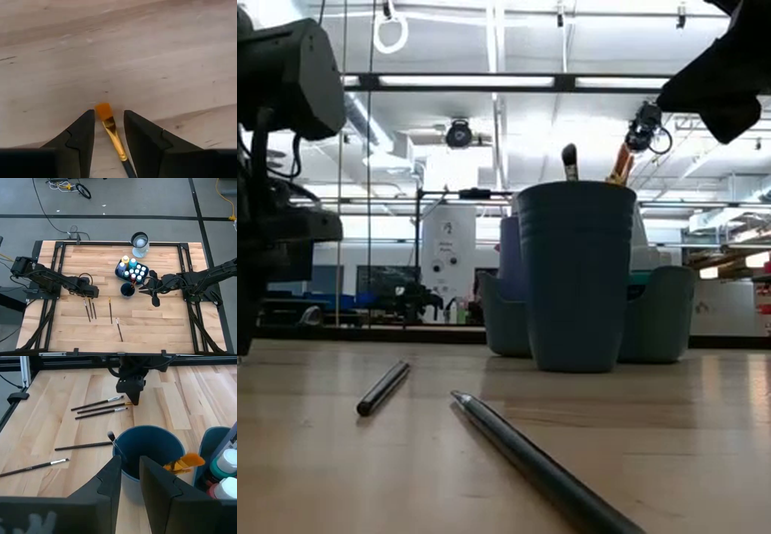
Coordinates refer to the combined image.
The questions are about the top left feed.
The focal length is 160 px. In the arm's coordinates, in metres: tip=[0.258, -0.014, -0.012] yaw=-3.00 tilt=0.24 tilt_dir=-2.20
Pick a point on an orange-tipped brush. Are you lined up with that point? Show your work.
Orange-tipped brush: pixel (111, 129)
Spot straight below the gripper: (109, 117)
Gap right in the picture ≈ 0.002 m
Gap up in the picture ≈ -0.008 m
Picture right, in the arm's axes = (cos(yaw), sin(yaw)) = (cos(-3.00), sin(-3.00)) = (-0.990, -0.141)
Picture up, in the arm's axes = (-sin(yaw), cos(yaw)) = (0.141, -0.990)
Move = gap right * picture right + gap up * picture up = 0.002 * (-0.990, -0.141) + (-0.008) * (0.141, -0.990) = (-0.003, 0.008) m
Target = tip + move = (0.258, -0.014) + (-0.003, 0.008) = (0.255, -0.006) m
Length of the move = sqrt((-0.003)^2 + 0.008^2) = 0.009 m
Lined up (within 0.02 m)? 0.009 < 0.02, so yes
